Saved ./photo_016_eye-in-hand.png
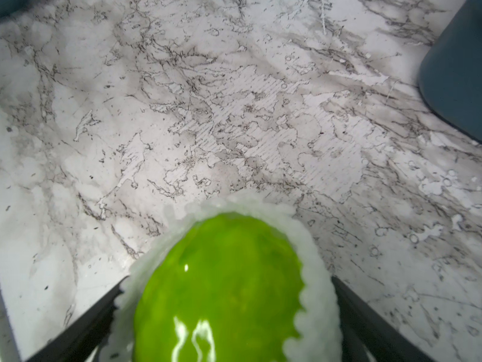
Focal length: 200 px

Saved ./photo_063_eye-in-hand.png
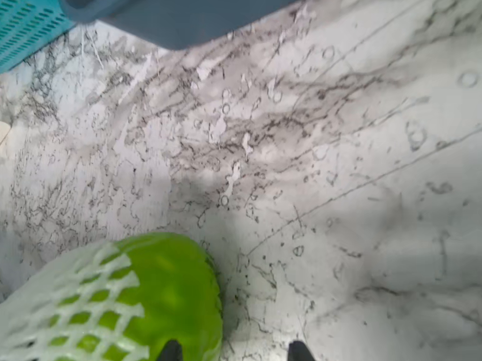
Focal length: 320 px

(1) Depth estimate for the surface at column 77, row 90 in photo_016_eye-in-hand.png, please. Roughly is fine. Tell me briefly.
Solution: About 194 mm from the camera.
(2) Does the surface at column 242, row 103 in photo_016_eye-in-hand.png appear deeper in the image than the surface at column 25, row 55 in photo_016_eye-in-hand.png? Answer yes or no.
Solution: no
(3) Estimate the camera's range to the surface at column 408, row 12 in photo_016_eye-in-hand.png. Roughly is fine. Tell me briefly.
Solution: The surface at column 408, row 12 in photo_016_eye-in-hand.png sits about 207 mm away.
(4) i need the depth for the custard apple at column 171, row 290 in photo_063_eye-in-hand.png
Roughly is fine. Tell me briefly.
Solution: Roughly 126 mm from the viewpoint.
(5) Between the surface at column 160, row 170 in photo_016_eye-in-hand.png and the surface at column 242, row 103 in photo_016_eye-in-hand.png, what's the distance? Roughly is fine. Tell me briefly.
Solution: Roughly 90 mm in a straight line.
